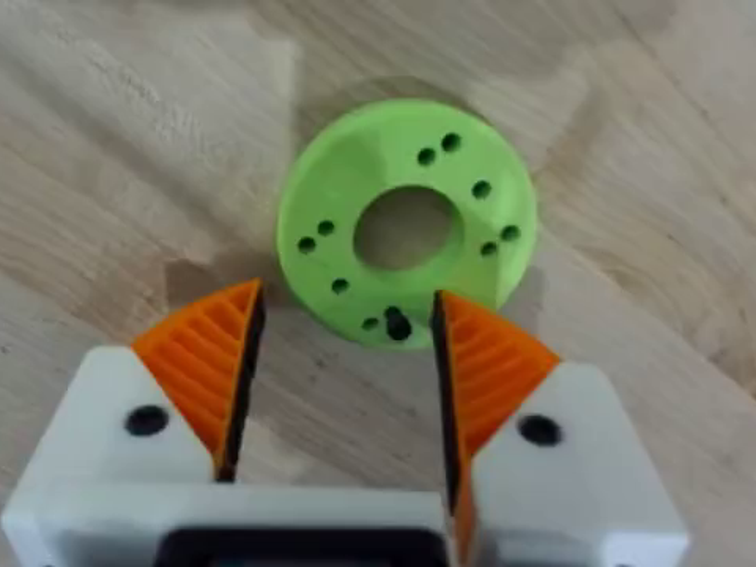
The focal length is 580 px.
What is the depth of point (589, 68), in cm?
19.6
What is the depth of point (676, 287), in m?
0.230
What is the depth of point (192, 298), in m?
0.220
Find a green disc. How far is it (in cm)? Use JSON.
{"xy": [402, 142], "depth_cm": 19.9}
